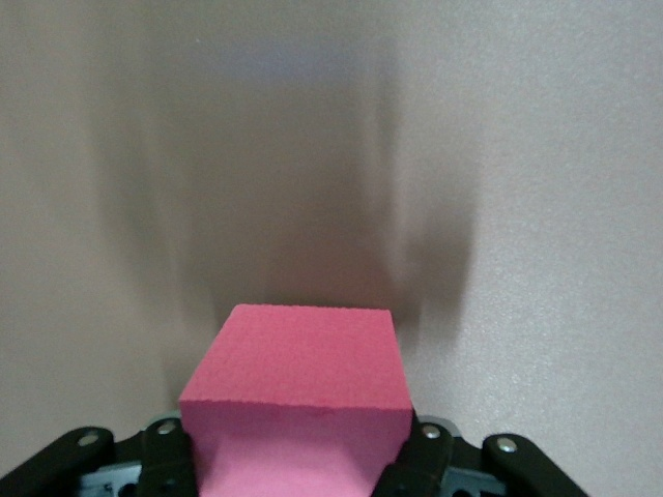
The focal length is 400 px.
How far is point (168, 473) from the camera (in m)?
0.09
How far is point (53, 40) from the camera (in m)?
0.15
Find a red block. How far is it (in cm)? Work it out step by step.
Location: (295, 404)
Edges: (180, 400), (409, 400)
Size in pixels = 409 - 180 = 229 px
True size ≈ 6.0 cm
Distance = focal length × true size / size in pixels = 400 × 6.0 / 229 = 10.5 cm
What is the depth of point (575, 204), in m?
0.13
